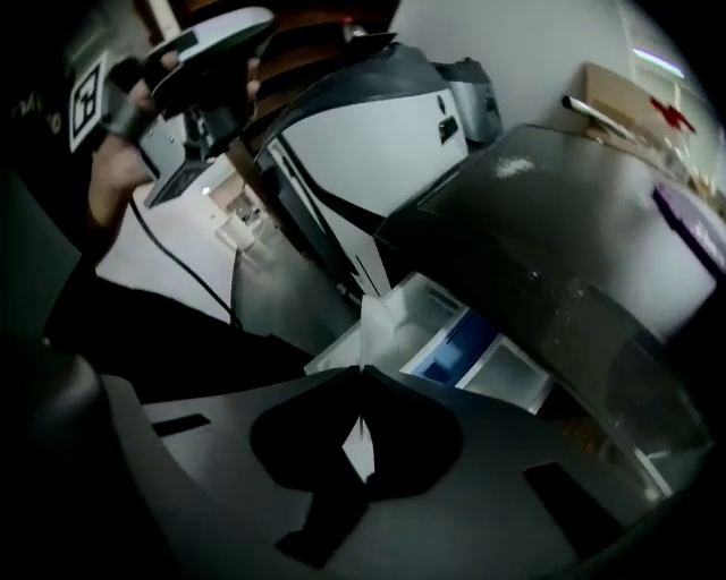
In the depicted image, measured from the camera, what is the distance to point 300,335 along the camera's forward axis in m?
1.267

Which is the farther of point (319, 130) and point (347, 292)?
point (347, 292)

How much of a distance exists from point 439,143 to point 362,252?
37.0 centimetres

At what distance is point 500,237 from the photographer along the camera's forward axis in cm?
11.2

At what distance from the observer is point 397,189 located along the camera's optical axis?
13.77 inches

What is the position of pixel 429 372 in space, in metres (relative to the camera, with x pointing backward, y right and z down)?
(-0.137, 0.058, 0.078)

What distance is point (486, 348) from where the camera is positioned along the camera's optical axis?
0.387 ft

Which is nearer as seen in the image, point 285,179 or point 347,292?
point 285,179

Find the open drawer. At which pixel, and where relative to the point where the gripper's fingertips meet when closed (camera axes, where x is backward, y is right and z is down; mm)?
(459,348), offset (-23, 88, 2)

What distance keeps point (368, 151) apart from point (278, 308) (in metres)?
1.610

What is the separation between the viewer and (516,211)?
11.8cm

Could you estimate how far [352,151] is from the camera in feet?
0.978

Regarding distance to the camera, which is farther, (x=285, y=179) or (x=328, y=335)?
(x=328, y=335)

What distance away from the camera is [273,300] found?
65.97 inches

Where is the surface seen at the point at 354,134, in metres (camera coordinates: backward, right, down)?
(-0.267, -0.017, -0.287)

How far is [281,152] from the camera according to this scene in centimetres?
36.8

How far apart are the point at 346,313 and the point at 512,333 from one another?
1.150m

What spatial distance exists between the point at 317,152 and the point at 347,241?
0.284 meters

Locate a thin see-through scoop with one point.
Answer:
(374, 327)
